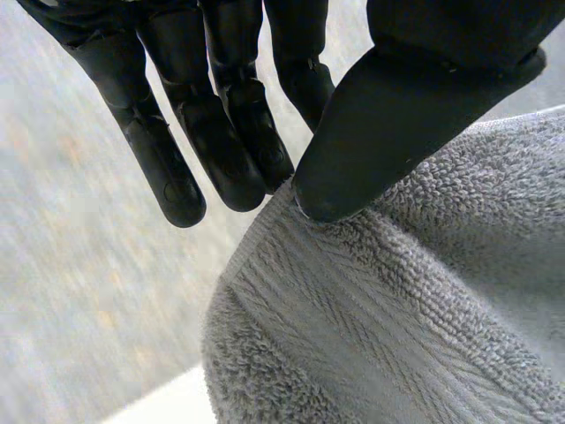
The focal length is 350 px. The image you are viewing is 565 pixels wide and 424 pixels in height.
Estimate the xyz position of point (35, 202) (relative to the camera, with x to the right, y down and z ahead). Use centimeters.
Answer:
(-35.7, -1.8, 49.5)

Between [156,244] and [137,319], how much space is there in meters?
0.124

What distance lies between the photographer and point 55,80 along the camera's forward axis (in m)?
0.499

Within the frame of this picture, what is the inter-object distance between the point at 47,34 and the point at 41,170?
7.69 inches

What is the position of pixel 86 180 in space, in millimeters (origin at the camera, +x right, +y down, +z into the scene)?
(-296, -52, 520)

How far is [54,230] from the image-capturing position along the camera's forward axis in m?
0.506

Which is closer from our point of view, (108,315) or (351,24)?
(108,315)

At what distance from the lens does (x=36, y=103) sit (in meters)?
0.491

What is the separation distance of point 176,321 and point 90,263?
0.540 feet

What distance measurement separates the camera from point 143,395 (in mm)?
563

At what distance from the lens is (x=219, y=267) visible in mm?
604

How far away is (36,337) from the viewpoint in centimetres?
50.3

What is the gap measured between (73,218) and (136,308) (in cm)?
16.9

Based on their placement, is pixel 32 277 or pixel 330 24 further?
pixel 330 24

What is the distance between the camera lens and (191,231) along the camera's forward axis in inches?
22.90

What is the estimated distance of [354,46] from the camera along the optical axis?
2.253 ft

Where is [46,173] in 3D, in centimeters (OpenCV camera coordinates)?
(-34.4, -6.0, 49.9)

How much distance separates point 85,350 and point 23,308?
0.106 m

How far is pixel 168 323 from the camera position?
1.884 feet

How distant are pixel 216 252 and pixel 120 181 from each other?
0.628 ft

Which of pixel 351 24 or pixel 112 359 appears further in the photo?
pixel 351 24
